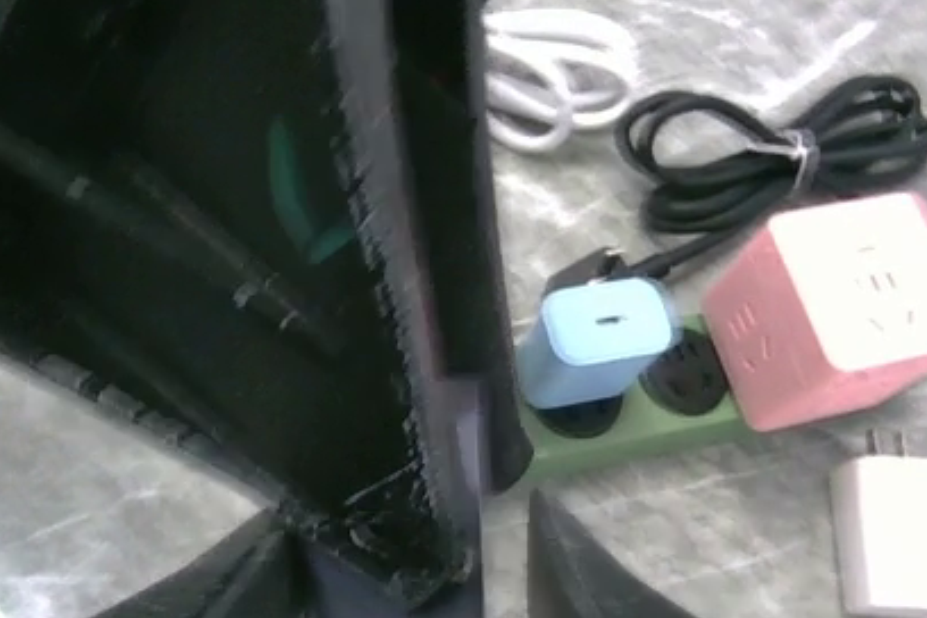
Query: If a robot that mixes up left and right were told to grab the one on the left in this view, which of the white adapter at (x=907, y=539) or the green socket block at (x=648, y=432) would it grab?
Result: The white adapter.
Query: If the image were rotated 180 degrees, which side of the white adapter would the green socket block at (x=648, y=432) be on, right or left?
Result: Right.
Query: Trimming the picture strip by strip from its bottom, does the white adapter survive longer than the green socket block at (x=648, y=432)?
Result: No.
